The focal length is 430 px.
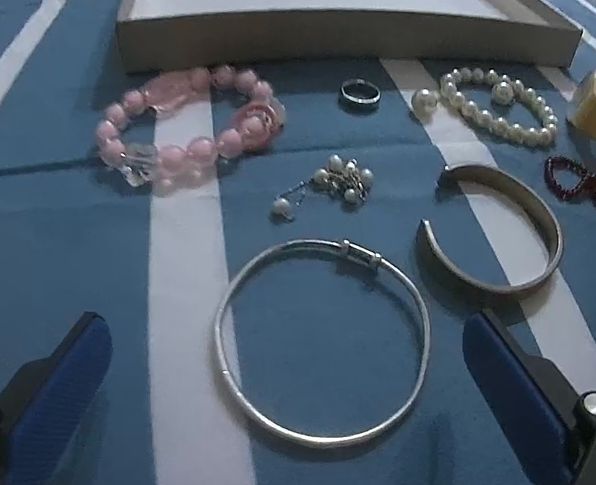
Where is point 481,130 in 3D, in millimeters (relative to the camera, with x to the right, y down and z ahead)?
(98, -58, 207)

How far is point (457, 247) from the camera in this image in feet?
0.525

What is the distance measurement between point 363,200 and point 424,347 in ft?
0.218

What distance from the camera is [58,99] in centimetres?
20.5

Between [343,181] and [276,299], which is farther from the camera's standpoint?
[343,181]

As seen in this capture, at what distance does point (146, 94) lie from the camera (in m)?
0.195

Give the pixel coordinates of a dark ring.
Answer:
[361,94]

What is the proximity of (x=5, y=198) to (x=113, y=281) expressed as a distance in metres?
0.076

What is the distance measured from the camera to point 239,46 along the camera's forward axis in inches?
8.60

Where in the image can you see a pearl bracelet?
[499, 107]

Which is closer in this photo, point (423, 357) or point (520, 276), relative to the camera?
point (423, 357)

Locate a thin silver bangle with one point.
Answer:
(322,343)

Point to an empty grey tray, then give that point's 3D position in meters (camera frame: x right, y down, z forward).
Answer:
(347, 41), at (0.029, -0.116, 0.228)

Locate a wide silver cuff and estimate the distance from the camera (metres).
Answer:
(492, 235), 0.164 metres

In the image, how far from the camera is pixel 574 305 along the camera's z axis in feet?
0.477

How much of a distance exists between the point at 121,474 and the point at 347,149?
15.9cm

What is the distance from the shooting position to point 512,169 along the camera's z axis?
7.47 inches

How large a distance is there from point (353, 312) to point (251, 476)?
63 mm

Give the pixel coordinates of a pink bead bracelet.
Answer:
(187, 135)

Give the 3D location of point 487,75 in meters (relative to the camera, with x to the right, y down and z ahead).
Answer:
(0.120, -0.102, 0.234)

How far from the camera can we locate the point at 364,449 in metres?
0.114

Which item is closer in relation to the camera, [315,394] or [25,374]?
[25,374]

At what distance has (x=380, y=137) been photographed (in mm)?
197
